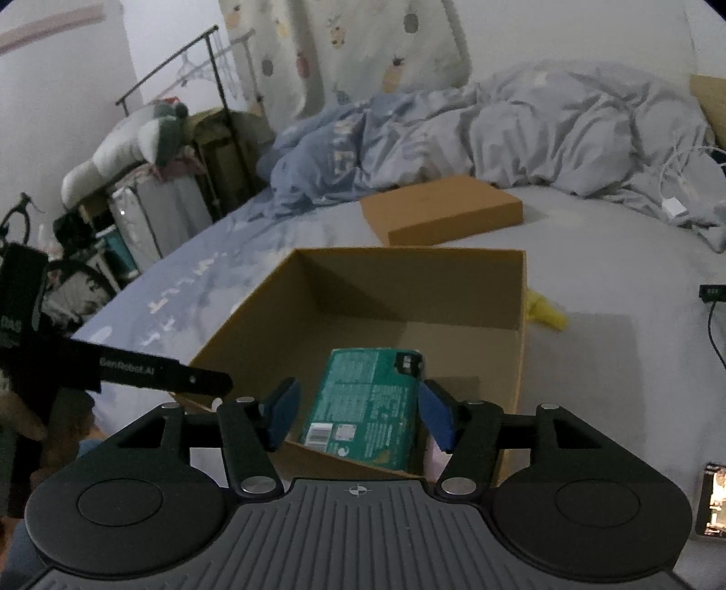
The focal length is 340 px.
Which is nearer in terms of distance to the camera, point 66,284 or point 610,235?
point 610,235

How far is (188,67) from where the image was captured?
4.659 feet

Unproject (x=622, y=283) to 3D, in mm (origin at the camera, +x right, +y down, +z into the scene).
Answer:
(408, -36, 414)

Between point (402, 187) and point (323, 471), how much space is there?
2.576ft

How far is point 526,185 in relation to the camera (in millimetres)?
804

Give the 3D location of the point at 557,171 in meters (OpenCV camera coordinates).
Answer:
(0.525, -0.360, 0.746)

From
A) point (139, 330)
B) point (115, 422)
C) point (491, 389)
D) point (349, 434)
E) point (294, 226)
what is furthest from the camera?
point (294, 226)

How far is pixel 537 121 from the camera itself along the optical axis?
749 millimetres

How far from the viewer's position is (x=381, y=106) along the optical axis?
47.17 inches

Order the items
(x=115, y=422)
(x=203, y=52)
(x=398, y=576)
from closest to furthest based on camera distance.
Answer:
1. (x=398, y=576)
2. (x=115, y=422)
3. (x=203, y=52)

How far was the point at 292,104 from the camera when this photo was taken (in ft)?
4.71

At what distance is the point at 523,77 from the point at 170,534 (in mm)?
1291

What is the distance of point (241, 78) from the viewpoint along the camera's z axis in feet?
4.70

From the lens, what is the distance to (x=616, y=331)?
34.7cm

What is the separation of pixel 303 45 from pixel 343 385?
1.59 m

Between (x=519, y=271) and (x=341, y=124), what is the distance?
35.75 inches

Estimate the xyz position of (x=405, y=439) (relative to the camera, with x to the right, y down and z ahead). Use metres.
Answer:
(0.039, 0.112, 0.273)

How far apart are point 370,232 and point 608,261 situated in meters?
0.50

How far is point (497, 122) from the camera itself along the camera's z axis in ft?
2.68

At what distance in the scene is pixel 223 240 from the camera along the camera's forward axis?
987mm

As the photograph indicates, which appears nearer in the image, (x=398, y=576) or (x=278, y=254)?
(x=398, y=576)

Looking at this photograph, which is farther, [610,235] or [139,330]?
[139,330]

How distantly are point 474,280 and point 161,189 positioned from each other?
4.506 ft
